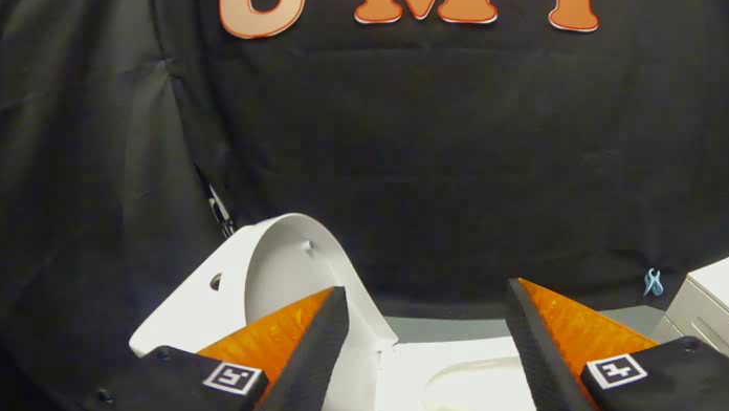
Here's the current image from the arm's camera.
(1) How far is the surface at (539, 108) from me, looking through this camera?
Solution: 80.2 centimetres
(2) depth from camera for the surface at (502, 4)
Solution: 67.2 centimetres
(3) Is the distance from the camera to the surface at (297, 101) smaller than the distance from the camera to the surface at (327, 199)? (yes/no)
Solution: yes
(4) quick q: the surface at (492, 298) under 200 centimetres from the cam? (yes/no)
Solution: yes
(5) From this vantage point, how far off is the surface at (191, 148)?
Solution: 101.9 centimetres
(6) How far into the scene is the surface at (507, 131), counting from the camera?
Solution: 85.0 centimetres
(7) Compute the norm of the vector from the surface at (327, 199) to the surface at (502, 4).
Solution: 82.9 centimetres
